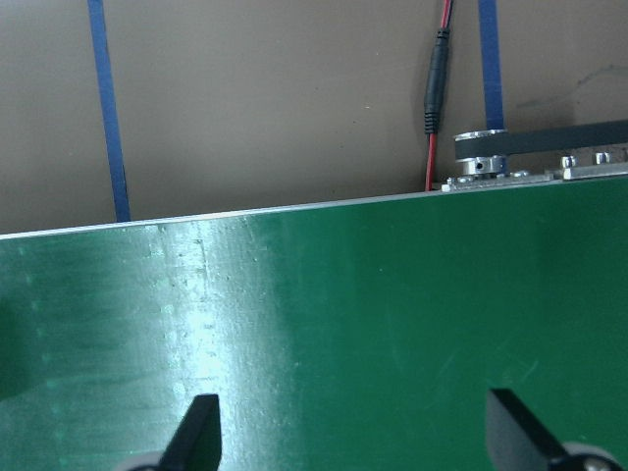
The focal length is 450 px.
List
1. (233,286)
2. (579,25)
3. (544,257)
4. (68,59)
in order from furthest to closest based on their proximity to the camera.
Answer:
1. (68,59)
2. (579,25)
3. (233,286)
4. (544,257)

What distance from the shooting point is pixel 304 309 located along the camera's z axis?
0.231 metres

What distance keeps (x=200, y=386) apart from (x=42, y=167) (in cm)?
19.3

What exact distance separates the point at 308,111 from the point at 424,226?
4.49 inches

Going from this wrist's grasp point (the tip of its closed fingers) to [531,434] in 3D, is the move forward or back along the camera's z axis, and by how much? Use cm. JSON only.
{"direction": "back", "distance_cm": 4.3}

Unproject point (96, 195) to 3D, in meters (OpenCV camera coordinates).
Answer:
(-0.152, -0.025, 0.308)

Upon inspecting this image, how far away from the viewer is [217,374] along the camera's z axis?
0.791 ft

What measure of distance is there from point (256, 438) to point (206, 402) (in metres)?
0.118

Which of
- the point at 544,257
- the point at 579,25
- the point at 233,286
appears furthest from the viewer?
the point at 579,25

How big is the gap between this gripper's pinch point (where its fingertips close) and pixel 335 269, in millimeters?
78

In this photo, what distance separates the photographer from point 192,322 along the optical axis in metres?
0.240

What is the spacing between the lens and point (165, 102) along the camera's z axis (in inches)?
11.63

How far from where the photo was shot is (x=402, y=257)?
0.722 feet

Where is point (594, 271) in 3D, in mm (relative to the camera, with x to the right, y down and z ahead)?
(126, 18, 208)

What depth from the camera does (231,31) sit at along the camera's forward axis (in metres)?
0.285

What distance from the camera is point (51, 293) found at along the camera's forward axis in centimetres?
24.8

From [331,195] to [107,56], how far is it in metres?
0.174

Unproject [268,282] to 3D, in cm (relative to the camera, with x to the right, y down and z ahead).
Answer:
(-2.6, 2.5, 23.2)

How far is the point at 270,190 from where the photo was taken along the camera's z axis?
29.2cm

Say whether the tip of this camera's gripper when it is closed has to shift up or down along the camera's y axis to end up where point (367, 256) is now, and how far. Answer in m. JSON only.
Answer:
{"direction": "up", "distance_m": 0.048}

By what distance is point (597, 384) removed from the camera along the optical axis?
21.2 cm

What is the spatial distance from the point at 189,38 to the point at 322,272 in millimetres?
178

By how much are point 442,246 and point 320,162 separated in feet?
0.340

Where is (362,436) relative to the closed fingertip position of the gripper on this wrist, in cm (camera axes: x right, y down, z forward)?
(1.1, 4.4, 7.2)

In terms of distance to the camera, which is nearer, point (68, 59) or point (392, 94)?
point (392, 94)

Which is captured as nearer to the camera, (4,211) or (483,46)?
(483,46)
